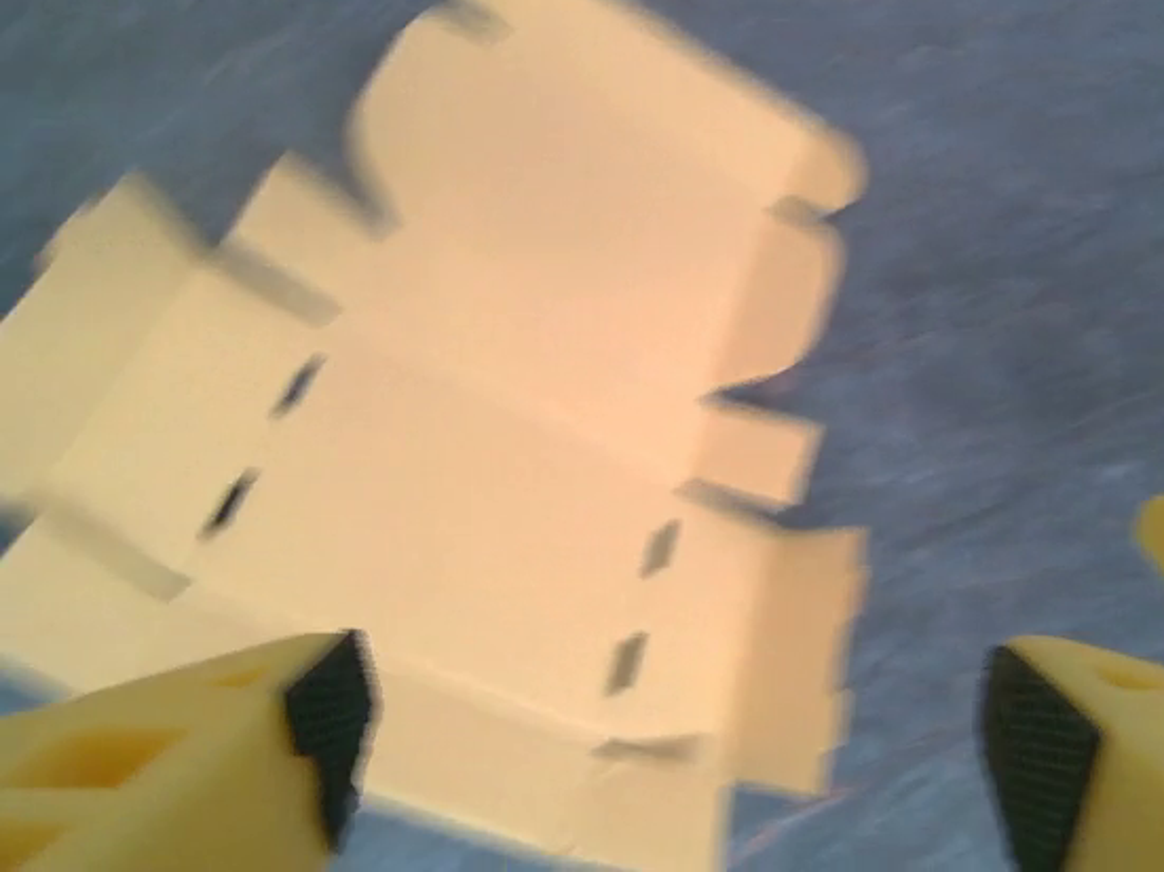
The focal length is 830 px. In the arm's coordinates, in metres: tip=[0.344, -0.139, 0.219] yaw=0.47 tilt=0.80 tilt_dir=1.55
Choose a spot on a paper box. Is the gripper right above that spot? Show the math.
Paper box: pixel (505, 366)
Spot straight below the gripper: (413, 603)
Error right in the image: about 0.030 m
Error up in the image: about 0.087 m
Image right, in the arm's axes = (cos(yaw), sin(yaw)) = (cos(0.47), sin(0.47)) = (0.892, 0.453)
Image up, in the arm's axes = (-sin(yaw), cos(yaw)) = (-0.453, 0.892)
Move = error right * image right + error up * image up = 0.030 * (0.892, 0.453) + 0.087 * (-0.453, 0.892) = (-0.013, 0.091) m
Goal = tip + move = (0.344, -0.139) + (-0.013, 0.091) = (0.331, -0.048) m
Length of the move = sqrt((-0.013)^2 + 0.091^2) = 0.092 m
Lined up (within 0.02 m)? 0.092 >= 0.02, so no
